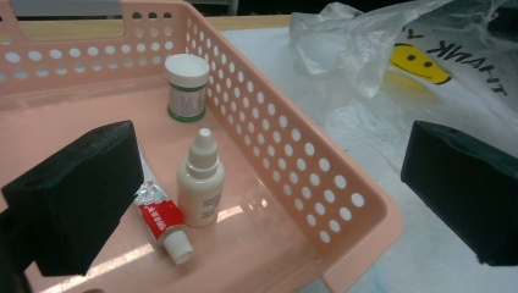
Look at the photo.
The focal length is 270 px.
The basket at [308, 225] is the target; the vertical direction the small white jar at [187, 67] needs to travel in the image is down.
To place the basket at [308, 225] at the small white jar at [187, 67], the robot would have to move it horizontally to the left in the image.
